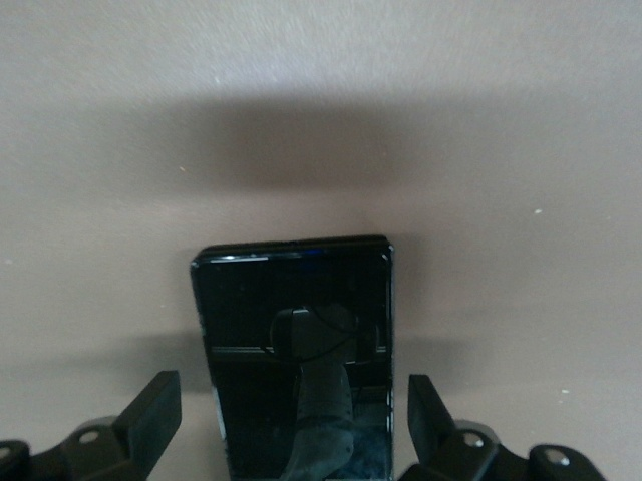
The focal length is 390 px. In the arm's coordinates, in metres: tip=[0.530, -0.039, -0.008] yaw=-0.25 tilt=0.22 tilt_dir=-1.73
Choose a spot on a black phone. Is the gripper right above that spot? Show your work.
Black phone: pixel (291, 331)
Where the gripper would land: (297, 383)
Offset right in the picture ≈ -0.002 m
Offset up in the picture ≈ 0.032 m
Picture right, in the arm's axes = (cos(yaw), sin(yaw)) = (cos(-0.25), sin(-0.25)) = (0.969, -0.247)
Picture up, in the arm's axes = (-sin(yaw), cos(yaw)) = (0.247, 0.969)
Move = offset right * picture right + offset up * picture up = -0.002 * (0.969, -0.247) + 0.032 * (0.247, 0.969) = (0.006, 0.032) m
Target = tip + move = (0.530, -0.039) + (0.006, 0.032) = (0.536, -0.007) m
Length of the move = sqrt(0.006^2 + 0.032^2) = 0.033 m
Lined up (within 0.02 m)? 0.033 >= 0.02, so no
